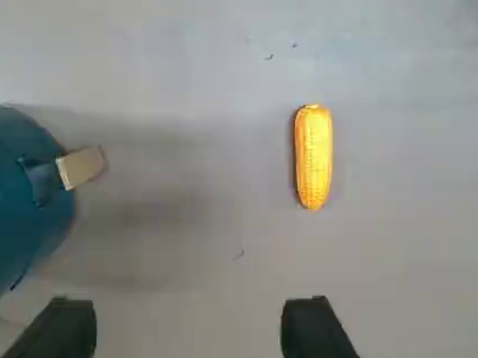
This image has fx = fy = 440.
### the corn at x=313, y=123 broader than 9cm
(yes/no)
No

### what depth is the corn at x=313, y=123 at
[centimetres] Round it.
54cm

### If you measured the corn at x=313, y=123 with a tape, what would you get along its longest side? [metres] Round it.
0.13m

